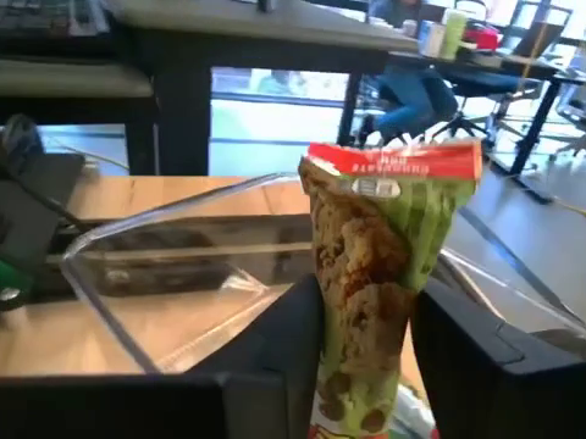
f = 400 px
up/down in my cam frame to face the granola bar at <371, 264> -> up
